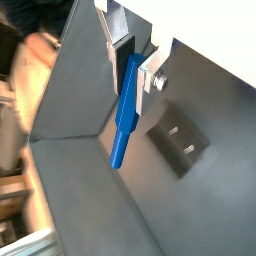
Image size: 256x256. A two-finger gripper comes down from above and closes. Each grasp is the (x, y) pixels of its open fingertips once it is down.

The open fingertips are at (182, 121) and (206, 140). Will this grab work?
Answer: No

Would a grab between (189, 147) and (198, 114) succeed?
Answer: Yes

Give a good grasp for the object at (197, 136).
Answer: [[184, 130], [193, 117]]

